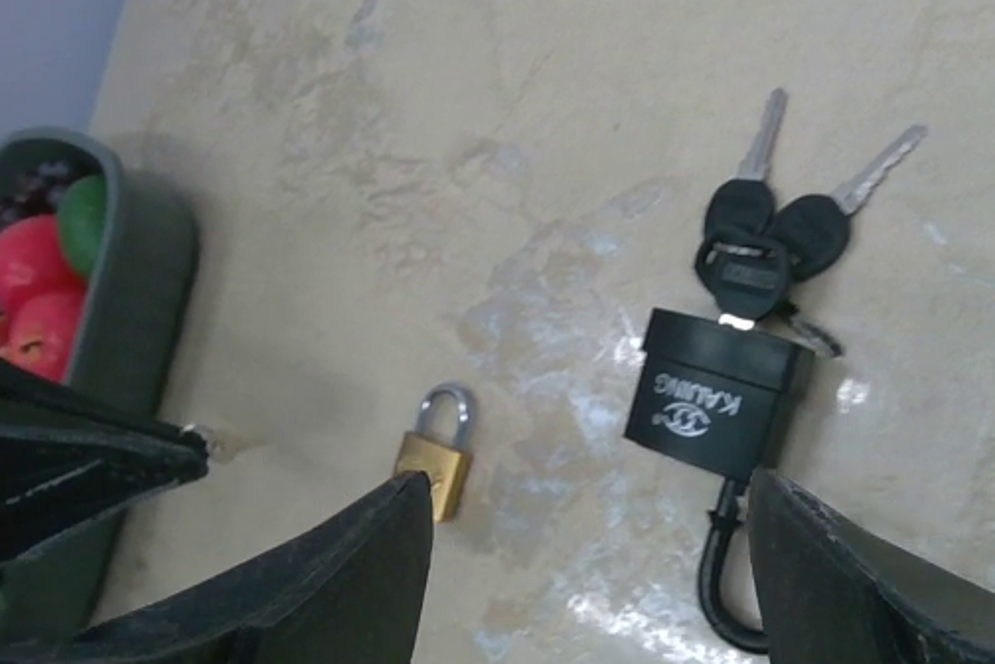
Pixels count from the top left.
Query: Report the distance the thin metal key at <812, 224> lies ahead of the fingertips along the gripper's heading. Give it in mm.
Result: About 129 mm, forward only.
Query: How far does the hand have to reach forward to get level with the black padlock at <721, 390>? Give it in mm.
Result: Approximately 78 mm.
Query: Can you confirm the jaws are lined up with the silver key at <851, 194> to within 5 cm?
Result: No.
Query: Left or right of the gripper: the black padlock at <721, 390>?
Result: right
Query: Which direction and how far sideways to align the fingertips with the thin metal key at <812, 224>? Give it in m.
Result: 0.075 m right.
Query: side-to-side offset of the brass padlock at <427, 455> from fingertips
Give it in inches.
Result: Roughly 2.8 in left.
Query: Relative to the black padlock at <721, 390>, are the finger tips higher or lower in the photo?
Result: In the photo, the finger tips appear lower than the black padlock at <721, 390>.
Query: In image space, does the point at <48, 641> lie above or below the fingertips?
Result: The point at <48, 641> appears below the fingertips in the photo.
